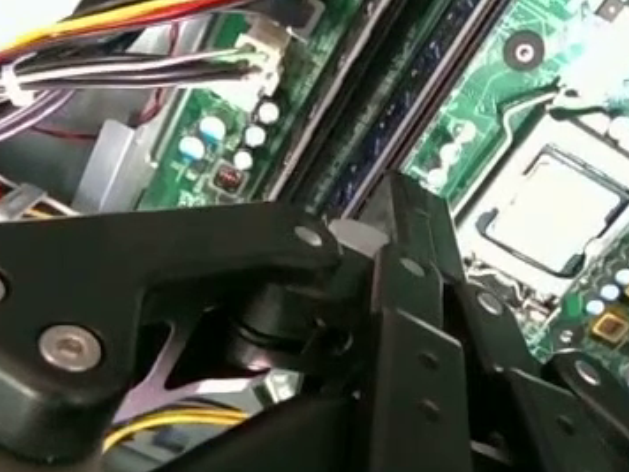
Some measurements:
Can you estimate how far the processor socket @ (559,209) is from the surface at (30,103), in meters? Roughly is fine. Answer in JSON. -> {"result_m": 0.16}
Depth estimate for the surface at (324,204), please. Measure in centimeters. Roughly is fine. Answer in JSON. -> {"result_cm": 23}
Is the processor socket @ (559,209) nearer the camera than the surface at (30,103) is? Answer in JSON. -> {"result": false}
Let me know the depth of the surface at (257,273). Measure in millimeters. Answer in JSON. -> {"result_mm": 107}
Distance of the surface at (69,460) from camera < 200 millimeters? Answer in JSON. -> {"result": true}
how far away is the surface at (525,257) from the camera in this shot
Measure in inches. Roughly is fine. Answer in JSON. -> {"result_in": 9}
